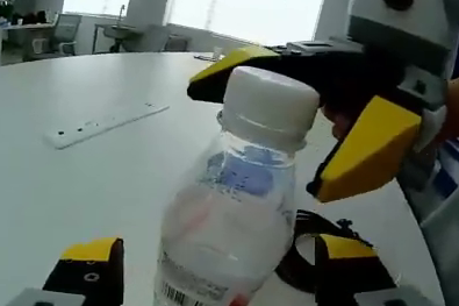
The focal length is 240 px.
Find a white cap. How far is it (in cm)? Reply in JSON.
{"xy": [269, 101], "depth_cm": 6.9}
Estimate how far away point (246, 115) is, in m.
0.07
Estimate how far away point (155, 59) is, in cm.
113.0
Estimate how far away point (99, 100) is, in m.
0.49
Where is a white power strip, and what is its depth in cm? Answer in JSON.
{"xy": [102, 126], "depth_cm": 39.1}
